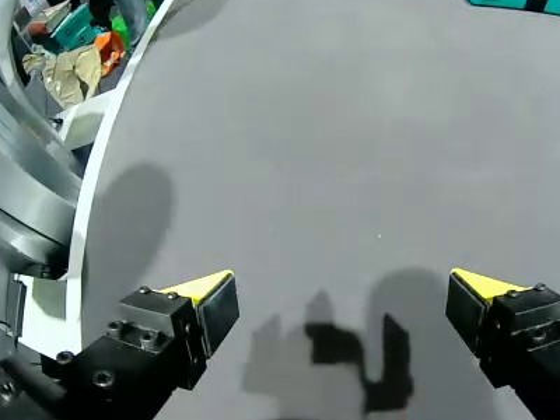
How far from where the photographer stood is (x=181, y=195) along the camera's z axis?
12.47 inches

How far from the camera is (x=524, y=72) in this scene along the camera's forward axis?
0.272 m

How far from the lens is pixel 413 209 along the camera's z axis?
250 millimetres

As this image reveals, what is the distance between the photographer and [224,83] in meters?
0.372

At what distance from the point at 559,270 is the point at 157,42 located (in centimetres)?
69.9

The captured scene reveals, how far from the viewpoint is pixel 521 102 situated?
25.7 centimetres

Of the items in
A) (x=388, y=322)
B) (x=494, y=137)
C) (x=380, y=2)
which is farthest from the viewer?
(x=380, y=2)

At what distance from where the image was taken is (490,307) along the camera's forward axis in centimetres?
7.1

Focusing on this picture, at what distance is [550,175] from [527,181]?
38mm

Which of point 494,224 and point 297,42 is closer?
point 494,224

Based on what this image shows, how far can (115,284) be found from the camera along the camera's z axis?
0.296 meters

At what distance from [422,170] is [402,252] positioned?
86 millimetres

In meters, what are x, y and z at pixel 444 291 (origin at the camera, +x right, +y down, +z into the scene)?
(0.134, 0.074, 0.216)

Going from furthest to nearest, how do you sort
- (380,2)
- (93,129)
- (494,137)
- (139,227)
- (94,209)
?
(93,129) → (380,2) → (94,209) → (139,227) → (494,137)

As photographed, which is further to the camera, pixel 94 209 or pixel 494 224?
pixel 94 209

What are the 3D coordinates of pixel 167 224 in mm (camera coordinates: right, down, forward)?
(-123, 18, 307)

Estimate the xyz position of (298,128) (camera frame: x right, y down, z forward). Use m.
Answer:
(0.019, -0.089, 0.314)

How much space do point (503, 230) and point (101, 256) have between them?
43.7 centimetres

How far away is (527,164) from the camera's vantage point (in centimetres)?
23.1

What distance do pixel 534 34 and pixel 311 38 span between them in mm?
389

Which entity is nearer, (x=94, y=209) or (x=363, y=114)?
(x=363, y=114)

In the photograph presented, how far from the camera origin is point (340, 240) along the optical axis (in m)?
0.257

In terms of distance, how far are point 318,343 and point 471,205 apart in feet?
0.612
